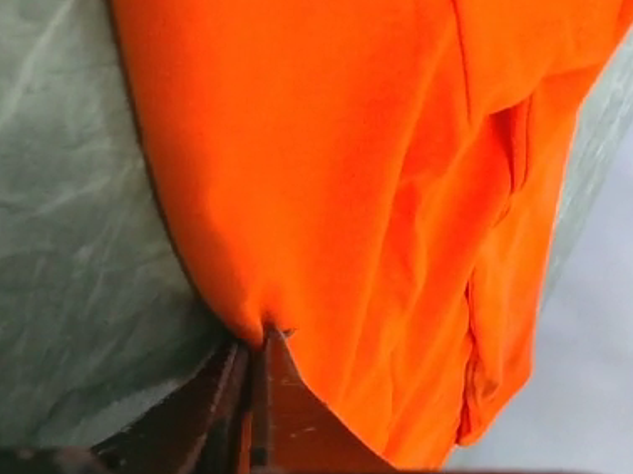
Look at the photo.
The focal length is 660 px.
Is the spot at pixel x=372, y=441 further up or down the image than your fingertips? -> down
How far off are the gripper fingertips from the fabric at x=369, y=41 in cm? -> 6.9
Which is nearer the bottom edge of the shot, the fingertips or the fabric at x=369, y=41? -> the fingertips
